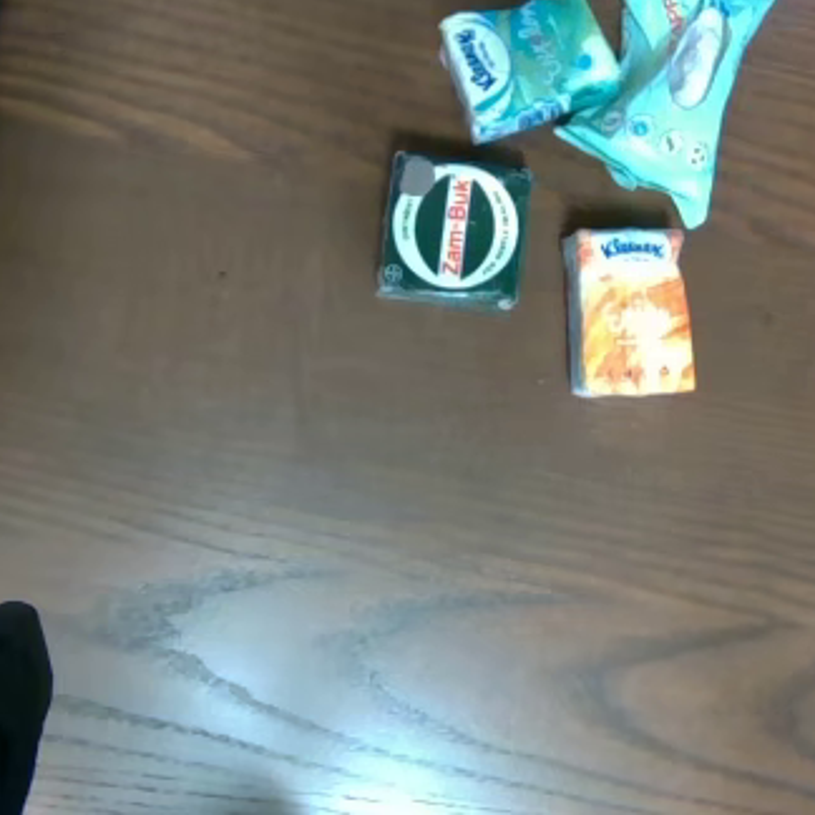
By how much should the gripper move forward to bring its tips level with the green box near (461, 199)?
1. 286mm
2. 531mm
1
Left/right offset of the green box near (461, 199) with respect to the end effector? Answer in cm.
1.1cm to the right
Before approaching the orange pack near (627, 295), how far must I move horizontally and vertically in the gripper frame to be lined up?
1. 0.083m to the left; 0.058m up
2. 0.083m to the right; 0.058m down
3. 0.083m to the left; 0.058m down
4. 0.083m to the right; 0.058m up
2
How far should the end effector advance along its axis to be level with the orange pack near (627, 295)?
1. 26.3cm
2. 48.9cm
1
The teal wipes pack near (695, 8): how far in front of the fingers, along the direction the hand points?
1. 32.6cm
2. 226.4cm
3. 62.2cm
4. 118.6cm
1
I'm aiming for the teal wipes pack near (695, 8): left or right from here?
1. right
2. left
1
